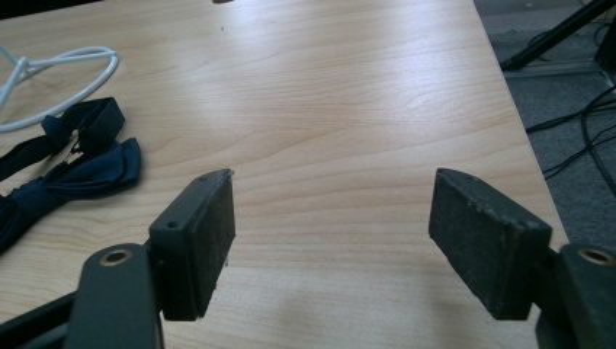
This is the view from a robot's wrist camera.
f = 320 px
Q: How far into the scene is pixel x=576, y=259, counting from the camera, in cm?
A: Estimated at 6.3 centimeters.
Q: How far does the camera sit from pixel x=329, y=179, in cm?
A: The depth is 15.8 centimeters.
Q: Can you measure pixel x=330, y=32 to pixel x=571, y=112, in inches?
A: I'd say 44.9 inches.
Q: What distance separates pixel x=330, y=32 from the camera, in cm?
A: 25.9 centimeters, roughly.
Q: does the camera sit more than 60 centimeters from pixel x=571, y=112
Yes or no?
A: yes
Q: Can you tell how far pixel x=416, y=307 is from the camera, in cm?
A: That's 11.1 centimeters.
